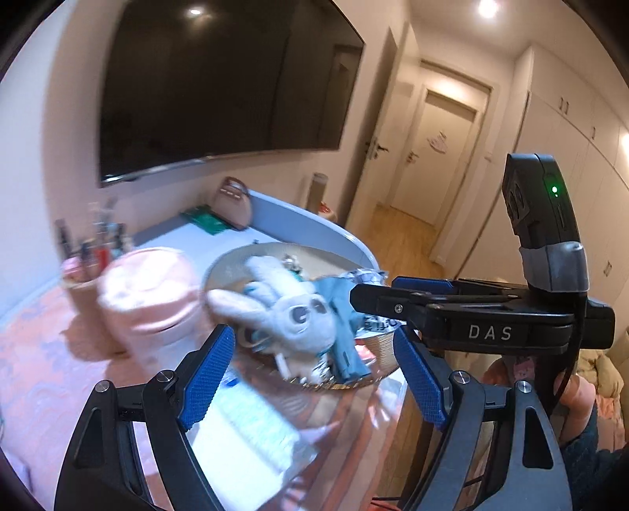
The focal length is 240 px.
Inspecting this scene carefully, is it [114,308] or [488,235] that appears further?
[488,235]

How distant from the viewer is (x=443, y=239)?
2.40m

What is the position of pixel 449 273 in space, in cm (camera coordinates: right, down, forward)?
(142.3, 11.6, 220.3)

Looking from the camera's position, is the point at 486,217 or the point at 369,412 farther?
the point at 486,217

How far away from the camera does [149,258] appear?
16.8 centimetres

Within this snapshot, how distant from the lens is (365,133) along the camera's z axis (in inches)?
62.20

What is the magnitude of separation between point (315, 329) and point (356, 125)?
1506 mm

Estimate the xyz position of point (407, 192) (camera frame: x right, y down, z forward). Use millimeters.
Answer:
(1548, -1138, 3601)

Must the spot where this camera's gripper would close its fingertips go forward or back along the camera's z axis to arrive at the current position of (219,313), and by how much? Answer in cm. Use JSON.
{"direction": "forward", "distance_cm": 6.7}

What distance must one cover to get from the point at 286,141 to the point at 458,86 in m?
3.50

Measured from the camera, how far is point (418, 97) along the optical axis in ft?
8.82

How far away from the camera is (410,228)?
3335mm

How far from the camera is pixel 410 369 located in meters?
0.09

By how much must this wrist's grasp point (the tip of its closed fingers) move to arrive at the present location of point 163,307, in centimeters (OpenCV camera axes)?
(-9.7, -0.5, 0.6)

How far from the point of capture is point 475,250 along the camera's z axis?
171.7cm

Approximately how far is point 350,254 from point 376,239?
2.29 m

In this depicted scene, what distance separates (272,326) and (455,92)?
3922mm

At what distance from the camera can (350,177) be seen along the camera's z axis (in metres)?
1.75

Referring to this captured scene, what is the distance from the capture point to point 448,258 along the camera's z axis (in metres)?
2.38

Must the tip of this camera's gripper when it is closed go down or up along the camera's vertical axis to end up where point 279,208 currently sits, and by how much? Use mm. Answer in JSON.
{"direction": "up", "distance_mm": 150}

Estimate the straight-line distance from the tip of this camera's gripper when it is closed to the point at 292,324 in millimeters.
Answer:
78

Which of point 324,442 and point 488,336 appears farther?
point 324,442

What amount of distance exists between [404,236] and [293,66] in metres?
2.86

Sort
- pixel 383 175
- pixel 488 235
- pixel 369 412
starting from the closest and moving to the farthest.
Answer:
1. pixel 369 412
2. pixel 488 235
3. pixel 383 175

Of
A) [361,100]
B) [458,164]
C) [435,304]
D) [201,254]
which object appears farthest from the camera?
[458,164]

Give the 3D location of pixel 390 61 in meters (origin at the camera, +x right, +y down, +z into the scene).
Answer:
(0.555, -1.424, 1.199)

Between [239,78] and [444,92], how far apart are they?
11.864ft
